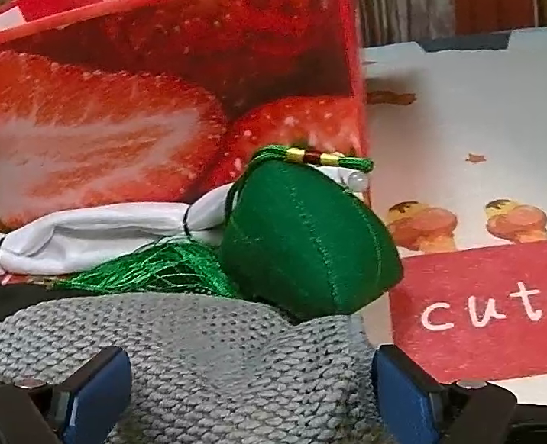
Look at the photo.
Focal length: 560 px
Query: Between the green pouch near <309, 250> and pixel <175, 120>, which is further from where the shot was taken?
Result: Pixel <175, 120>
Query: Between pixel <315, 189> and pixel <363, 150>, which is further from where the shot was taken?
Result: Pixel <363, 150>
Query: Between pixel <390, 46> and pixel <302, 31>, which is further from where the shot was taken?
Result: Pixel <390, 46>
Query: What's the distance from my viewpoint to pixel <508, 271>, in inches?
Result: 9.1 inches
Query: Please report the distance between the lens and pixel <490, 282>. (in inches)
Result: 9.0 inches
